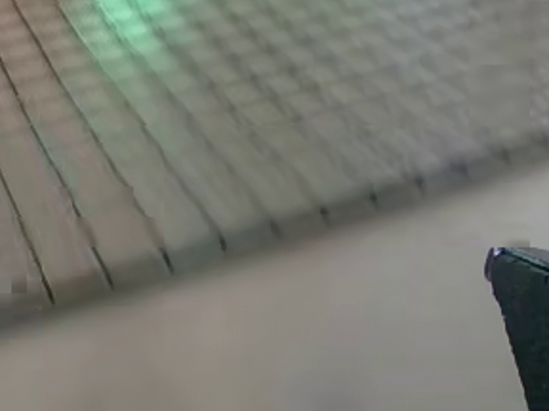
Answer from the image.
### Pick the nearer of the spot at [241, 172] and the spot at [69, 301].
Comparing how far the spot at [241, 172] and the spot at [69, 301] are from the camera, the nearer is the spot at [69, 301].

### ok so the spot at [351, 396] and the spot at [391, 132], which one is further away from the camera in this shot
Measured from the camera, the farther of the spot at [351, 396] and the spot at [391, 132] is the spot at [391, 132].

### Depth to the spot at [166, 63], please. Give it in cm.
The spot at [166, 63] is at a depth of 22.9 centimetres.

